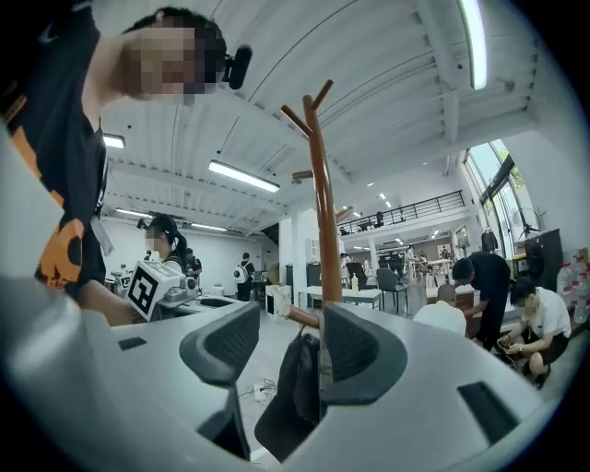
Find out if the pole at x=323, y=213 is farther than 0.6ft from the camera Yes.
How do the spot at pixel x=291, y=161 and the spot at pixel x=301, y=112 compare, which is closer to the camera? The spot at pixel x=301, y=112.
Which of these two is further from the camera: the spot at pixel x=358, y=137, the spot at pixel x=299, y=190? The spot at pixel x=299, y=190.
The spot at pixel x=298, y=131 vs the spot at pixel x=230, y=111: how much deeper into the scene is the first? 1.4ft.
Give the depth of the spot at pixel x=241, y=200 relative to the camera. 10.1ft.
